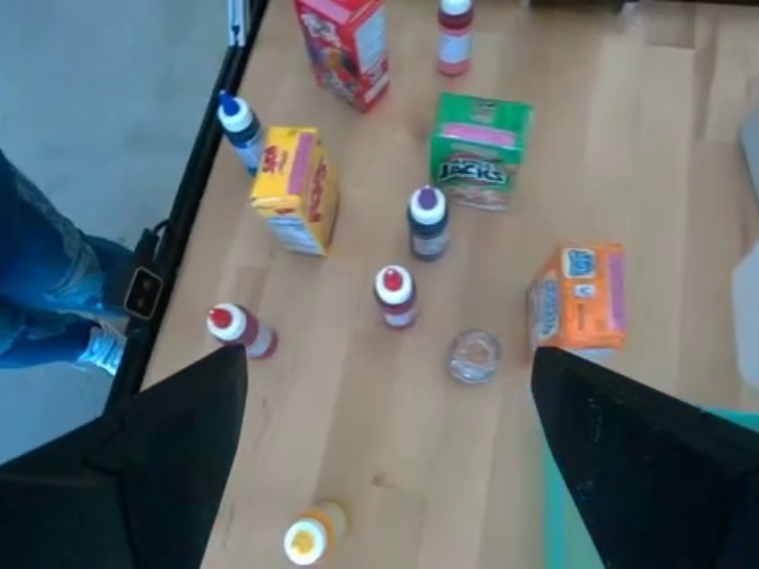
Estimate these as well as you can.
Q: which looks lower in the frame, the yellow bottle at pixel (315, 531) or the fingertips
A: In the frame, the yellow bottle at pixel (315, 531) appears lower than the fingertips.
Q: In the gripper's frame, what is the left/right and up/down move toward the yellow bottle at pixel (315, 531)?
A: To center the yellow bottle at pixel (315, 531) on the tool axis, the gripper moves 32 mm to the left and 225 mm down.
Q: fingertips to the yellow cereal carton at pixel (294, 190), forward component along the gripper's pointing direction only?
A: Something like 299 mm.
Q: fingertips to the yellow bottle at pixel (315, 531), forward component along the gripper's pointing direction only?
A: Something like 169 mm.
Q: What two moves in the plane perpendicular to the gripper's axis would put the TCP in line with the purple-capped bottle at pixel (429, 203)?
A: Move 53 mm to the right and 29 mm down.
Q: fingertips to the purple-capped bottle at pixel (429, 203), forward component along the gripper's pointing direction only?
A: Something like 303 mm.
